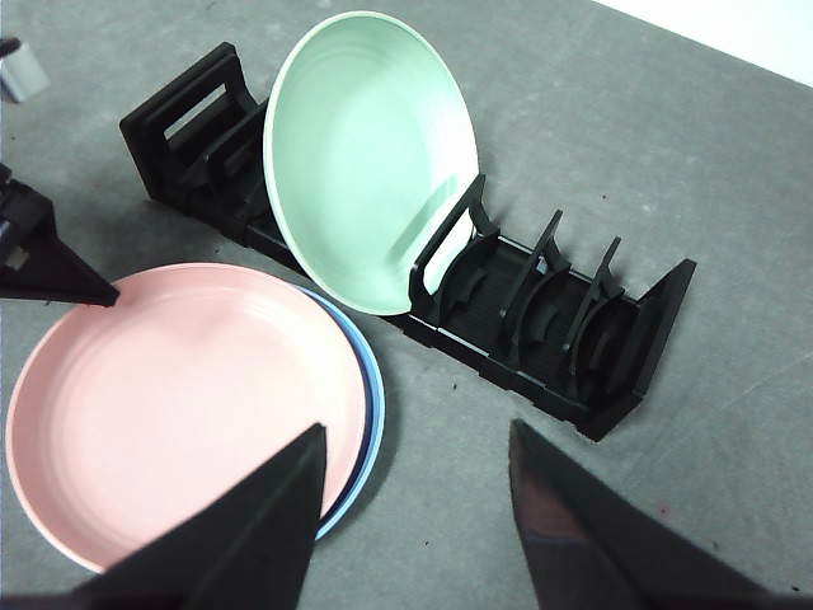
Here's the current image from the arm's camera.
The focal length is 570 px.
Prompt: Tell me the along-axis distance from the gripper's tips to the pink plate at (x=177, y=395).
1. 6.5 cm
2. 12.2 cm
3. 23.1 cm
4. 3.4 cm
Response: 3.

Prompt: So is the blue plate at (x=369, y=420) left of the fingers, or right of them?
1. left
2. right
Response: 1.

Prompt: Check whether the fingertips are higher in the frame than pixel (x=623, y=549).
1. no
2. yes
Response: 2.

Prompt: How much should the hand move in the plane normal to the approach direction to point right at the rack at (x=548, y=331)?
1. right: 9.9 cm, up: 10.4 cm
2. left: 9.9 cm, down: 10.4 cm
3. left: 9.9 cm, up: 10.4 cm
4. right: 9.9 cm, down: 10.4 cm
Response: 4.

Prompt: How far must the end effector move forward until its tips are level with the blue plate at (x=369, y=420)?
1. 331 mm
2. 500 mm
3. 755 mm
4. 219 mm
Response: 4.

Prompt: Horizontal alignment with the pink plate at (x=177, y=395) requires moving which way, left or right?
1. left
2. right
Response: 1.

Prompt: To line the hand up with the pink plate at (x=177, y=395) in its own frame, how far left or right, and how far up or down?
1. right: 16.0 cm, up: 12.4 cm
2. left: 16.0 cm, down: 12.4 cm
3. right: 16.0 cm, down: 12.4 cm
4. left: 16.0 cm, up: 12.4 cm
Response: 2.

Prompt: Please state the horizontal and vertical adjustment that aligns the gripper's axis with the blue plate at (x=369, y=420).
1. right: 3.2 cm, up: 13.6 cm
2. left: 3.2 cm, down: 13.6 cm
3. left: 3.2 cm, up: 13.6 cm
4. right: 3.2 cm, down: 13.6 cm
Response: 2.

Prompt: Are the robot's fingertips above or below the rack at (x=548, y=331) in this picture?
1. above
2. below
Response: 2.

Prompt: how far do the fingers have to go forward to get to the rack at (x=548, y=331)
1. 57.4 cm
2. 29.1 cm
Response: 2.

